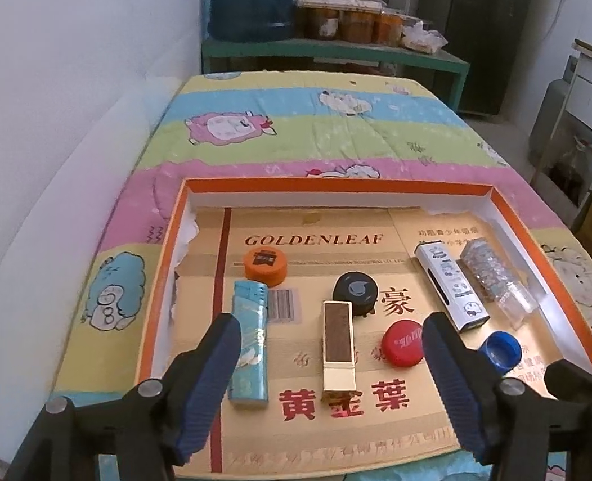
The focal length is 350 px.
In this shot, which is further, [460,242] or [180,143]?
[180,143]

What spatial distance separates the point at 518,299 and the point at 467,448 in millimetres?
195

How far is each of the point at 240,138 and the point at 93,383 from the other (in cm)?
32.6

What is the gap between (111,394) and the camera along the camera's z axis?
0.576ft

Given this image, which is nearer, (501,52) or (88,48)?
(88,48)

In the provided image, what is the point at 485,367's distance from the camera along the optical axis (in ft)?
0.259

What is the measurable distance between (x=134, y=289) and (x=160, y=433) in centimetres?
19.2

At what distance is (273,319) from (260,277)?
30 millimetres

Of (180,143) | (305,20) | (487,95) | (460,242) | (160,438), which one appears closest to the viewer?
(160,438)

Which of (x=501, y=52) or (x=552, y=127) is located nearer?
(x=552, y=127)

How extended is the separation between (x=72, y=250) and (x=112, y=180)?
108 millimetres

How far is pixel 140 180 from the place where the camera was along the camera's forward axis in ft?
1.123

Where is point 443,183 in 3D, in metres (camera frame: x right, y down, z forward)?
(0.138, -0.053, 0.303)

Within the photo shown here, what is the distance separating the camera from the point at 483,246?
25.2 centimetres

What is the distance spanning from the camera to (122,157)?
34.2 cm

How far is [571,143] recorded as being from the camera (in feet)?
3.691

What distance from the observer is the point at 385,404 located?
0.597 feet

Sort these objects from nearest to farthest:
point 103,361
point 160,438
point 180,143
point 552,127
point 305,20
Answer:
point 160,438, point 103,361, point 180,143, point 305,20, point 552,127

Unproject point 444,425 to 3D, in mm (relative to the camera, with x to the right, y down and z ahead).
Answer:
(85, 111, 171)

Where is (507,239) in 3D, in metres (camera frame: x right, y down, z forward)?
(0.197, 0.000, 0.281)

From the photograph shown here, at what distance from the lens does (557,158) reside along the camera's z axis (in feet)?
3.974

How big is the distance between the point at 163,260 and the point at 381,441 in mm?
175

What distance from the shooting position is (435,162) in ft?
1.307
